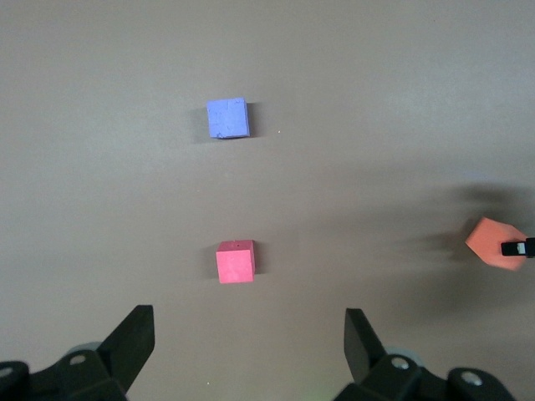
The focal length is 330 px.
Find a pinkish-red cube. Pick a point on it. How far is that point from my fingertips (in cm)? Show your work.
Where the fingertips would meet: pixel (249, 326), depth ≈ 16.4 cm
Pinkish-red cube: pixel (236, 262), depth ≈ 56.3 cm
Ahead = object depth - fingertip depth = 56.3 - 16.4 = 39.9 cm
Right of the fingertips ≈ -4.9 cm
Down from the fingertips ≈ 4.0 cm
Distance = sqrt(ahead^2 + right^2 + down^2) = sqrt(39.9^2 + (-4.9)^2 + 4.0^2) = 40.4 cm
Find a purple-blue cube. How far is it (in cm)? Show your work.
Pixel: (227, 118)
Edges: (208, 120), (248, 117)
Size in the image = sqrt((248 - 208)^2 + (120 - 117)^2) = 40 px
Physical size ≈ 6.6 cm
Depth = focal length * physical size / size in the image = 330 * 6.6 / 40 = 54.5 cm
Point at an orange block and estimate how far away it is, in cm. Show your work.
Pixel: (496, 243)
Edges: (485, 263), (512, 226)
Size in the image = sqrt((512 - 485)^2 + (263 - 226)^2) = 46 px
Physical size ≈ 7.7 cm
Depth = focal length * physical size / size in the image = 330 * 7.7 / 46 = 55.2 cm
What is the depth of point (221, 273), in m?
0.568
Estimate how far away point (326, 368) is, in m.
0.658
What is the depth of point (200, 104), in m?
0.573
